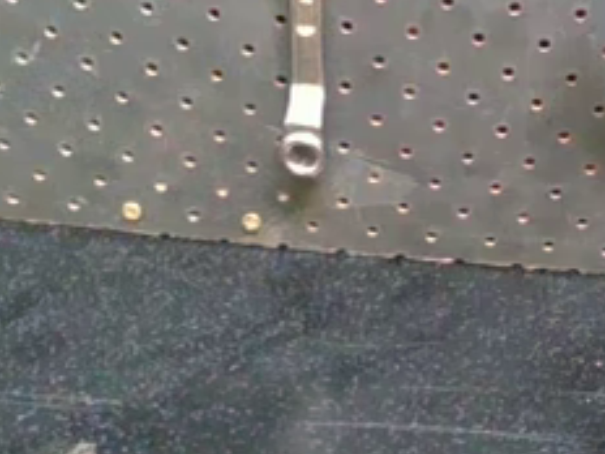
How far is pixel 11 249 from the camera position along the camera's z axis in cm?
39.4

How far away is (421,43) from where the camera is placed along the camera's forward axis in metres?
0.328

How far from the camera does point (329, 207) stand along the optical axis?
0.372 metres

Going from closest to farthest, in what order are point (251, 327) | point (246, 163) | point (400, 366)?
point (400, 366)
point (251, 327)
point (246, 163)

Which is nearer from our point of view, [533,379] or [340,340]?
[533,379]

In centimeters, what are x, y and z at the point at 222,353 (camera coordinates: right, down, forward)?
(-2.7, 4.7, 33.4)

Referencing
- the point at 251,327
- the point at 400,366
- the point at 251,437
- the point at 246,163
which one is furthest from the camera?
the point at 246,163

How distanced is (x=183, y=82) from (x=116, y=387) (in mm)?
121

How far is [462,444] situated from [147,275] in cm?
15.5

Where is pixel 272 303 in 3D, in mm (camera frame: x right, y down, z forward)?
(-10, 31, 356)

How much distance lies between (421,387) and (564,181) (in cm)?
10.6

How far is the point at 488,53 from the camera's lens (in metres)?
0.324

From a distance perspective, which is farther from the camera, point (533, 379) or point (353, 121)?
point (353, 121)

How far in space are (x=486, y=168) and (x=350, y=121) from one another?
6.0 cm

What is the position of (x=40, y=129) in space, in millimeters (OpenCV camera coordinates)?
(-106, -42, 383)

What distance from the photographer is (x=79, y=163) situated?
38.7 centimetres

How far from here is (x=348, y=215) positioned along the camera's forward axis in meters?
0.373

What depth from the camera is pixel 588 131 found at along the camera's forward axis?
331 millimetres

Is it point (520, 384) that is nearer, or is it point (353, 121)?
point (520, 384)

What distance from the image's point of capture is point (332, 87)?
13.61 inches

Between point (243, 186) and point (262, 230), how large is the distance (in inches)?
0.89

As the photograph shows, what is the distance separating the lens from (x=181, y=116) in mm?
366

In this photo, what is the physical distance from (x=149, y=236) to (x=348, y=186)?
0.093m
